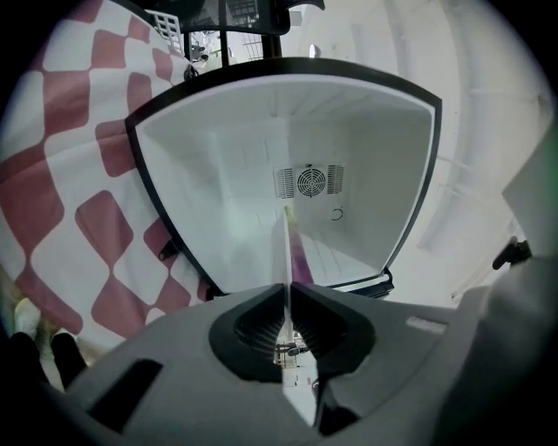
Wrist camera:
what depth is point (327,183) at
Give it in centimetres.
roughly 38.2 cm

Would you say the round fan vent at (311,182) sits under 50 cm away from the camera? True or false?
true

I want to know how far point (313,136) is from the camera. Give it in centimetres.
roughly 30.4 cm

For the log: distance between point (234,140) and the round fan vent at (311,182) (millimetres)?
roughly 247 mm

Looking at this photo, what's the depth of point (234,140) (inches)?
roughly 11.9 in

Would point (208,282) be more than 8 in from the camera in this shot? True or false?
true

